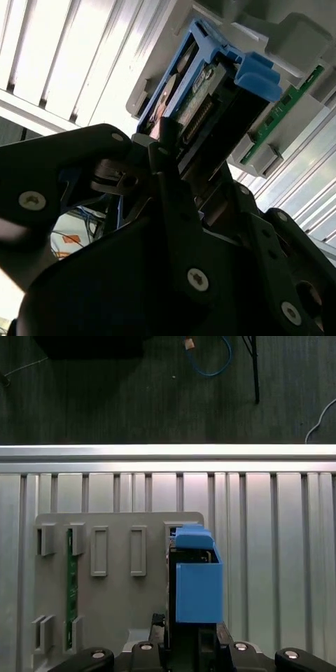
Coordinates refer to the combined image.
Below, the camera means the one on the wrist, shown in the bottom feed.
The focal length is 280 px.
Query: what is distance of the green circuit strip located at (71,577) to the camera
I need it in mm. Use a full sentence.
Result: Measured from the camera, the green circuit strip located at (71,577) is 314 mm away.
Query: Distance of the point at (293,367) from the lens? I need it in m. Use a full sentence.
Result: The distance between the lens and the point at (293,367) is 1.223 m.
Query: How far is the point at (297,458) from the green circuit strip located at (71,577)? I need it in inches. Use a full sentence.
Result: Between the point at (297,458) and the green circuit strip located at (71,577), the distance is 12.4 in.
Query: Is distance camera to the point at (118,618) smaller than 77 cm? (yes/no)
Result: yes
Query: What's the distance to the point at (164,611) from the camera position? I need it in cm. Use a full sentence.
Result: The point at (164,611) is at a depth of 33.0 cm.
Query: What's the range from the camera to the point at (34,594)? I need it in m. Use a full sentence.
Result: From where the picture was taken, the point at (34,594) is about 0.338 m away.
